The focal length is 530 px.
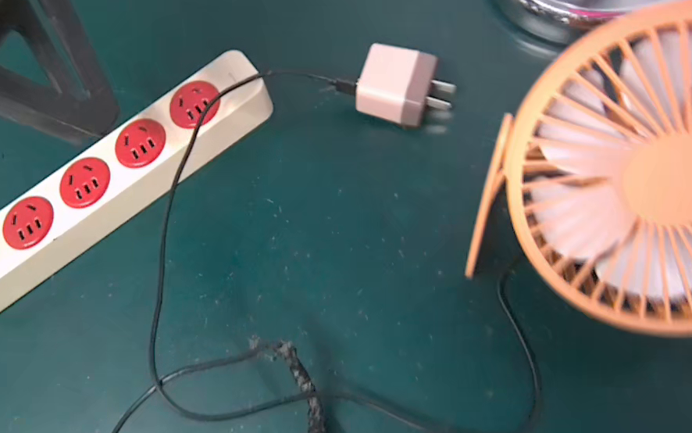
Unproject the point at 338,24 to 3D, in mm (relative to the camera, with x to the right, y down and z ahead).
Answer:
(-9, -143, 433)

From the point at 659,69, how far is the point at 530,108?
5.2 centimetres

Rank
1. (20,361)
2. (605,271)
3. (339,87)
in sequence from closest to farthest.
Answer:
(605,271), (20,361), (339,87)

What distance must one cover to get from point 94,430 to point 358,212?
212 millimetres

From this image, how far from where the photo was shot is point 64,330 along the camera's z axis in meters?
0.330

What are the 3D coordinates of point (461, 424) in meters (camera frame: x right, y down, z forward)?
(0.061, 0.107, 0.296)

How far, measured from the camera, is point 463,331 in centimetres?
31.9

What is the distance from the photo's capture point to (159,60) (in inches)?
16.94

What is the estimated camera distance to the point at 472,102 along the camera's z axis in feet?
1.285

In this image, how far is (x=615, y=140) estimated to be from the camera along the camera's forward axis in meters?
0.257

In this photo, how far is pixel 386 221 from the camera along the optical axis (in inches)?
13.90

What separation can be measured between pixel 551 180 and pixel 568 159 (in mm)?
11

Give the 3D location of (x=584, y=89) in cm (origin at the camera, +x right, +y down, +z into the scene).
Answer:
(10.5, -5.3, 25.9)

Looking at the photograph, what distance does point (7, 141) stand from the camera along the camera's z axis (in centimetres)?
40.3

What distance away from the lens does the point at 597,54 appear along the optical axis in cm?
24.7

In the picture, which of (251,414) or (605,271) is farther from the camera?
(251,414)

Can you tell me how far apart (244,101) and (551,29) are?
0.223m

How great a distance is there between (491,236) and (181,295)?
0.661 ft

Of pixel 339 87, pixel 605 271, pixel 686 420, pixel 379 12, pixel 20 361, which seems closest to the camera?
pixel 605 271

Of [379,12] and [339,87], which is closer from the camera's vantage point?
[339,87]

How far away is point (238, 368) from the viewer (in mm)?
314

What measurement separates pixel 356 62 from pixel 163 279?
0.691 ft

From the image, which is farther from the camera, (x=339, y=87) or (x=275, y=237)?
(x=339, y=87)
